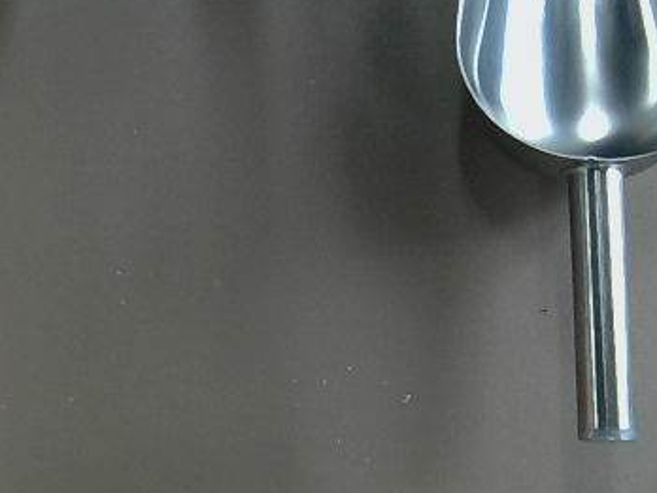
Depth reading at the metal scoop at (599, 36), in cm? No need to be exact. Reply in plain English. The depth is 33 centimetres.
Depth reading at the surface at (304, 59), in cm? No need to be exact. Reply in plain English. The depth is 36 centimetres.
Depth reading at the surface at (303, 237), in cm? No need to be exact. Reply in plain English. The depth is 35 centimetres.
Depth reading at the surface at (125, 380), in cm? No need to be exact. Reply in plain English. The depth is 35 centimetres.
Depth reading at the surface at (582, 246), in cm? No need to be exact. Reply in plain English. The depth is 30 centimetres.
